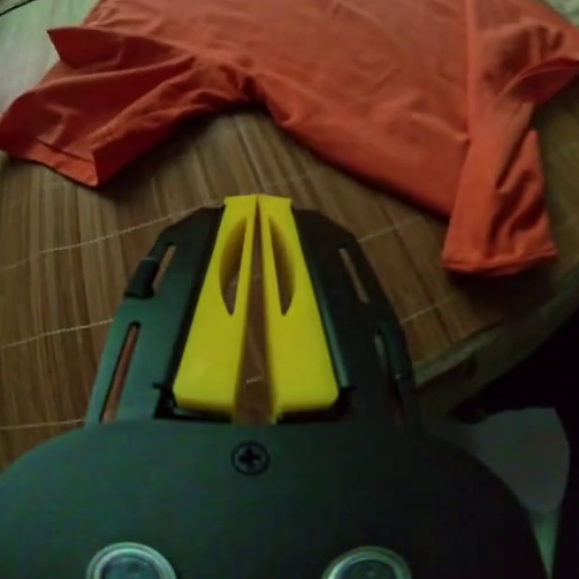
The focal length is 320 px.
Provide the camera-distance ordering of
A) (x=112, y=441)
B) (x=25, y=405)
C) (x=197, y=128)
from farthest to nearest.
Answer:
(x=197, y=128) > (x=25, y=405) > (x=112, y=441)

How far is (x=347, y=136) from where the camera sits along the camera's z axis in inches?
13.48

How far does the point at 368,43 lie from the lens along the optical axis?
399 millimetres

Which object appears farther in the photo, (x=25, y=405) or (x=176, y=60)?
(x=176, y=60)

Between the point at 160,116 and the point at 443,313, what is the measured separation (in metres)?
0.379

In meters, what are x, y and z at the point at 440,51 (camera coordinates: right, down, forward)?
(0.265, -0.367, 0.404)

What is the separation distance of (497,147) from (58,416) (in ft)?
1.799

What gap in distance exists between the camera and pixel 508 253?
0.280 meters

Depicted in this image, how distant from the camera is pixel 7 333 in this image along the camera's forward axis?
0.917 feet

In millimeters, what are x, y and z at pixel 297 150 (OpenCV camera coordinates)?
(12, -159, 351)

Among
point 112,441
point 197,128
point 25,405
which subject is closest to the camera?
point 112,441

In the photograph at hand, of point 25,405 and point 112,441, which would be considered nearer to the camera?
point 112,441

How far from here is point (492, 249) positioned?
284mm

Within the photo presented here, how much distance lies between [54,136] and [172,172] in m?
0.186

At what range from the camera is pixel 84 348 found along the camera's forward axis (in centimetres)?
28.5

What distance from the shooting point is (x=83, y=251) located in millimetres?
307

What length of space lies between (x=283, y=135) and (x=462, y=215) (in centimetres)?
22.2

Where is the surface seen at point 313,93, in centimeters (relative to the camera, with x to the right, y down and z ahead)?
(3.7, -24.7, 36.5)

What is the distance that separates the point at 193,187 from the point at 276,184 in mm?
93

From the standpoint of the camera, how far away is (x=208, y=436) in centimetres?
5.7

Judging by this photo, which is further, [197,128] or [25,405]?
[197,128]

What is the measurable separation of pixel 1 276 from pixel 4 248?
38 mm

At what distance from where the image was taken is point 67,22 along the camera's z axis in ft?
1.291
